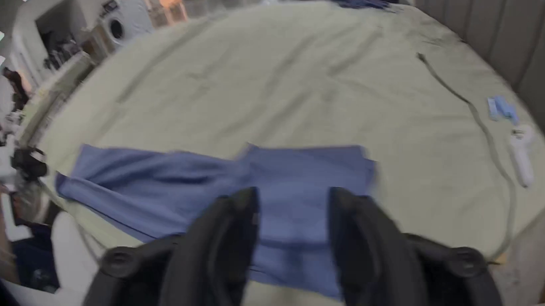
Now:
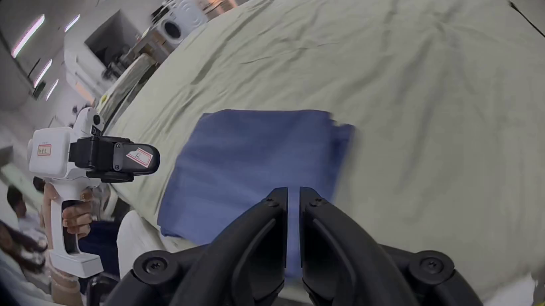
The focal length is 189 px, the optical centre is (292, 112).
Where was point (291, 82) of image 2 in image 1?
[186, 118]
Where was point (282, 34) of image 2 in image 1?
[195, 68]
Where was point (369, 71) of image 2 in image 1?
[243, 118]
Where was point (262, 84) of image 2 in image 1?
[165, 116]
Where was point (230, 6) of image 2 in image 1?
[179, 14]
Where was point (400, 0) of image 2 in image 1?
[304, 49]
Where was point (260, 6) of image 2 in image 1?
[193, 30]
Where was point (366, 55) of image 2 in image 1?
[247, 103]
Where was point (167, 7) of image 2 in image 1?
[116, 4]
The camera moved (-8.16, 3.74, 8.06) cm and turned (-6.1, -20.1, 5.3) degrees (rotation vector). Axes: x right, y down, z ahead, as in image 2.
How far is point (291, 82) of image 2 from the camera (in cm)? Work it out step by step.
In image 1: (186, 118)
Lens distortion: too large to triangulate
Depth by eye ≈ 31.2 cm
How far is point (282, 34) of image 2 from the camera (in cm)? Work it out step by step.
In image 1: (195, 68)
Lens distortion: too large to triangulate
Depth by eye ≈ 45.3 cm
